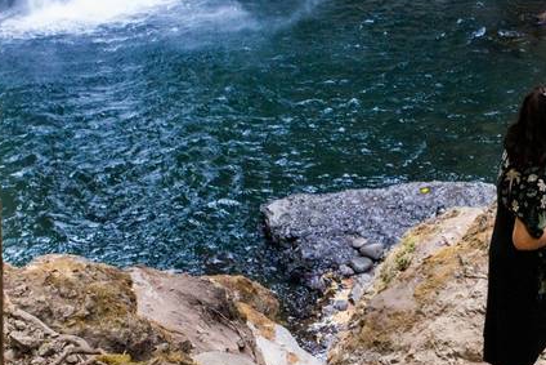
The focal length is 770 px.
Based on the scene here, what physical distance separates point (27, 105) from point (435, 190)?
6688 millimetres

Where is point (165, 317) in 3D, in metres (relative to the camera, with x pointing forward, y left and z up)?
(5.73, 0.76, -0.97)

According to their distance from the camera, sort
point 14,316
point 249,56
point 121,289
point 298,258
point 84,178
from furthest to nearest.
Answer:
point 249,56, point 84,178, point 298,258, point 121,289, point 14,316

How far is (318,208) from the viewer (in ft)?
30.6

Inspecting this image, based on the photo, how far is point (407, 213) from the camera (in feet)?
29.9

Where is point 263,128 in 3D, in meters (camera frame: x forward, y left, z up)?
(11.99, 0.13, 0.84)

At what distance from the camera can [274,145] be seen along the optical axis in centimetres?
1149

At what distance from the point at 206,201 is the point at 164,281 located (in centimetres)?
370

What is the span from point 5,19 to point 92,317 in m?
13.2

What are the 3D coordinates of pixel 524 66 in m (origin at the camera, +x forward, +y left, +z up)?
(13.90, -4.71, 2.17)

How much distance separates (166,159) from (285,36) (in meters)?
5.11

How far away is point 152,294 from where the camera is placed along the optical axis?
607 cm

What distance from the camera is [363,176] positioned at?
34.8 feet

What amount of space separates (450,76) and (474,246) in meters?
8.27

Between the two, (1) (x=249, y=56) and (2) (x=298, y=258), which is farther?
(1) (x=249, y=56)

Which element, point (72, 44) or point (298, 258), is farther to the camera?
point (72, 44)

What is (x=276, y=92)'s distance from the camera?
1311cm

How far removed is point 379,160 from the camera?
11.0m

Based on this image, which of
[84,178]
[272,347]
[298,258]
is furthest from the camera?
[84,178]

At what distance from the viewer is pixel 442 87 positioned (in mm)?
13182

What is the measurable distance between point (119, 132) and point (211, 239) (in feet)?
10.6

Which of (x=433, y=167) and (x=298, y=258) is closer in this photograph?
(x=298, y=258)

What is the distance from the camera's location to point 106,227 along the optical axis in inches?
382
